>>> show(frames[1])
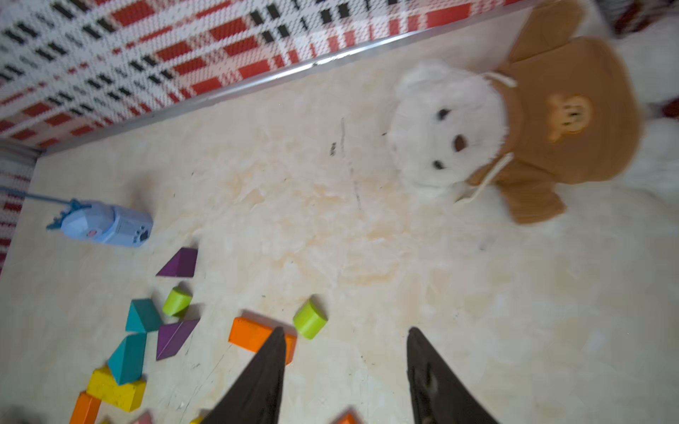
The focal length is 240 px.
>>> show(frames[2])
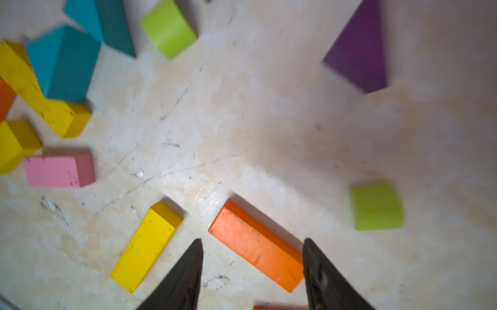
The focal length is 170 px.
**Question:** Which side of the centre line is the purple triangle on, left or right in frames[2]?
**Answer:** Right

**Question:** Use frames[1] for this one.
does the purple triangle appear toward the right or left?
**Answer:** Left

